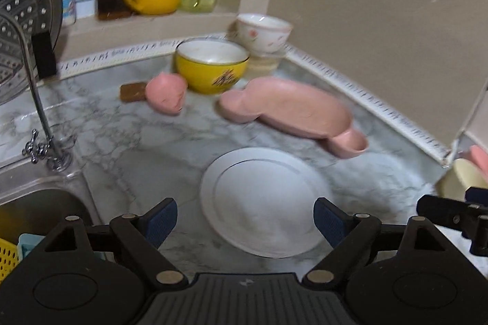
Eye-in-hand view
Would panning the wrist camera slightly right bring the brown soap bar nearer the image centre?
no

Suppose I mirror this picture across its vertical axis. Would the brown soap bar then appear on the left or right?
right

